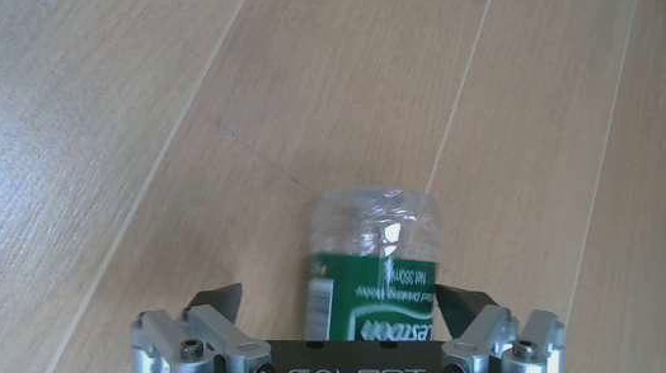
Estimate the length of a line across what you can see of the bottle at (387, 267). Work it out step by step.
True size: about 6.0 cm
Opposite edges: (307, 261), (438, 271)
Size in pixels = sqrt((438 - 307)^2 + (271 - 261)^2) = 131 px
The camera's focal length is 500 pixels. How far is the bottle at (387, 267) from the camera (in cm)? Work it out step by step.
Depth = focal length * true size / size in pixels = 500 * 6.0 / 131 = 22.9 cm
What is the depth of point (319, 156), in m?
0.261
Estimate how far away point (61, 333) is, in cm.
19.9
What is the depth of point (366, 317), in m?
0.211
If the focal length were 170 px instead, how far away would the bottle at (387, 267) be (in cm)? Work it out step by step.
Depth = focal length * true size / size in pixels = 170 * 6.0 / 131 = 7.8 cm
